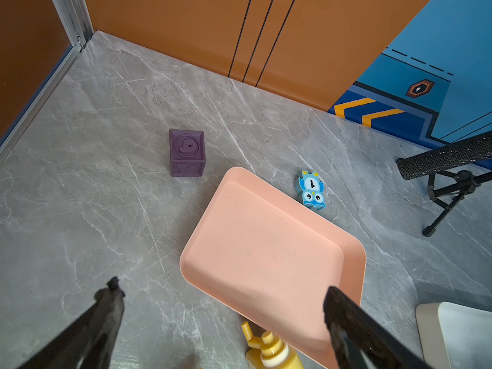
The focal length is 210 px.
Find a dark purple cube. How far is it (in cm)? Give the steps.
Location: (188, 150)
Edges: (170, 153), (205, 152)
Size in the image = √((205 - 170)² + (153 - 152)²) = 35 px
Physical size ≈ 5.3 cm
Depth = focal length · physical size / size in the image = 210 · 5.3 / 35 = 31.8 cm
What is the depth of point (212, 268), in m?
0.316
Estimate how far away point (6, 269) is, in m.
0.258
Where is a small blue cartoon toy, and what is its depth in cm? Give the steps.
Location: (309, 185)
Edges: (296, 190), (323, 189)
Size in the image = √((323 - 296)² + (190 - 189)²) = 27 px
Physical size ≈ 5.4 cm
Depth = focal length · physical size / size in the image = 210 · 5.4 / 27 = 42.0 cm
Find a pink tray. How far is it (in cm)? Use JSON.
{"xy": [266, 255], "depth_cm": 34.2}
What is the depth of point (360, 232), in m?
0.405
